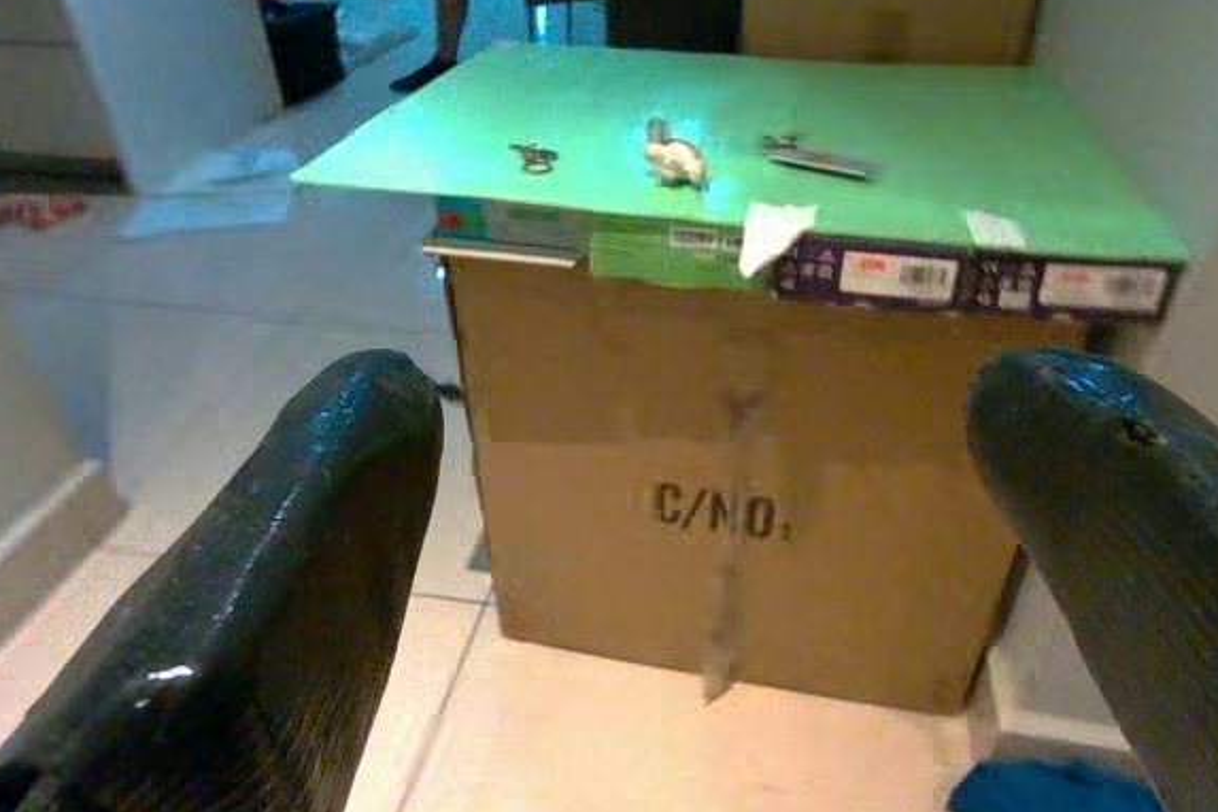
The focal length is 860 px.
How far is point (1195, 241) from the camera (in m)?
0.543
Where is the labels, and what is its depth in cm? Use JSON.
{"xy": [900, 277], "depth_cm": 56.0}
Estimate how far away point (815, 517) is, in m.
0.759
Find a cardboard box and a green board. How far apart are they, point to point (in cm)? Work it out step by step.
Cardboard box: at (725, 492), depth ~ 76.1 cm
Green board: at (874, 149), depth ~ 69.6 cm
Gap in the image plane ~ 31.1 cm
Depth gap = 76.1 - 69.6 = 6.5 cm
Distance = sqrt(gap in the image plane**2 + depth gap**2) = sqrt(31.1**2 + 6.5**2) = 31.8 cm
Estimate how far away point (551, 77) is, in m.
0.869
